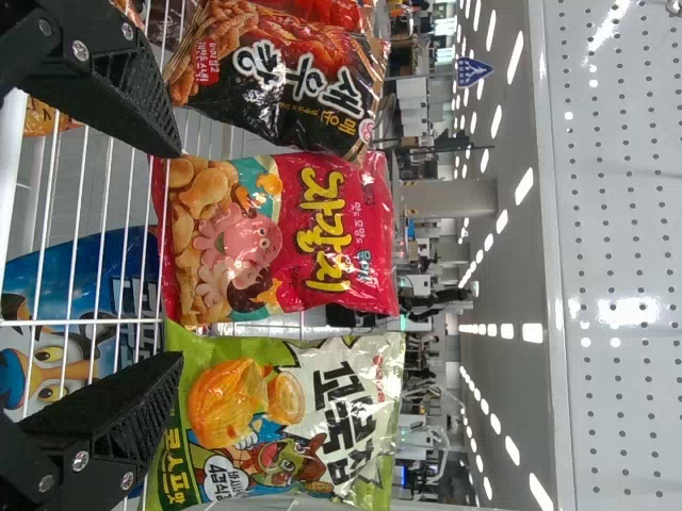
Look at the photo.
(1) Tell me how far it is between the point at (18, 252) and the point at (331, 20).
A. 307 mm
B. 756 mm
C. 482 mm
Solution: C
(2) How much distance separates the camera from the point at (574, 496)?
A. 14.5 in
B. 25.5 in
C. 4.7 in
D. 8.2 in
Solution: A
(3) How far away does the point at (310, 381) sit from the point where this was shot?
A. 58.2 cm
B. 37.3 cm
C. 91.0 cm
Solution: B
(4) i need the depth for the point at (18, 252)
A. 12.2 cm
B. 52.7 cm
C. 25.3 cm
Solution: B
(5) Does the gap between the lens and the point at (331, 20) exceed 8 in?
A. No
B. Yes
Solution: B
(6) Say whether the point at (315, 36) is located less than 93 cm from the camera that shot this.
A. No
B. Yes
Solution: B
